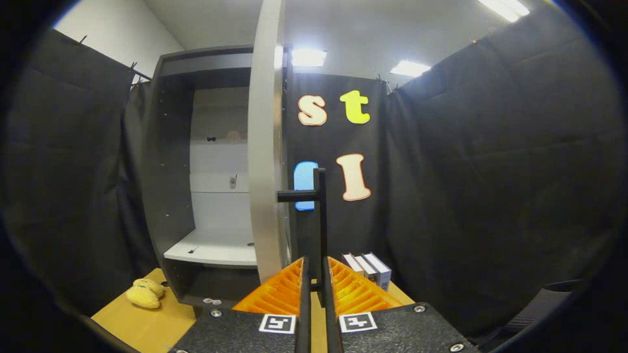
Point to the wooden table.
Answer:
[142, 325]

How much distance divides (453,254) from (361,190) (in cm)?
61.5

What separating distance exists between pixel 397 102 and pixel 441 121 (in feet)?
1.166

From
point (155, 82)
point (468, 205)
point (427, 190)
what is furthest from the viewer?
point (427, 190)

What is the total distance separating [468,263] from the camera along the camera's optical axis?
2.197ft

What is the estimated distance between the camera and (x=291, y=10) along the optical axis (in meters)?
1.369

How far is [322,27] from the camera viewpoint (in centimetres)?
166.6

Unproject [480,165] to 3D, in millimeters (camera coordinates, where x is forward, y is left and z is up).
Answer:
(692, -700, 43)

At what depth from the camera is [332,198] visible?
108.1 centimetres

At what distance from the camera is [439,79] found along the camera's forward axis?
2.871ft

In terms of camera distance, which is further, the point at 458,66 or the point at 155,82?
the point at 458,66

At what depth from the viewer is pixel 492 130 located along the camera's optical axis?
2.068ft

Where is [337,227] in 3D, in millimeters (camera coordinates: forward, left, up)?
(1071, -120, -304)

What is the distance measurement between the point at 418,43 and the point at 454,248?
2487mm

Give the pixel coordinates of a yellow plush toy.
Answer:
(145,292)

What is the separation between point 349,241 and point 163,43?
250.0cm

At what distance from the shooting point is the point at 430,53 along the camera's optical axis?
77.62 inches

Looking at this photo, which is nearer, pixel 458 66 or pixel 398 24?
pixel 458 66

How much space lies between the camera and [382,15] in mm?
1410
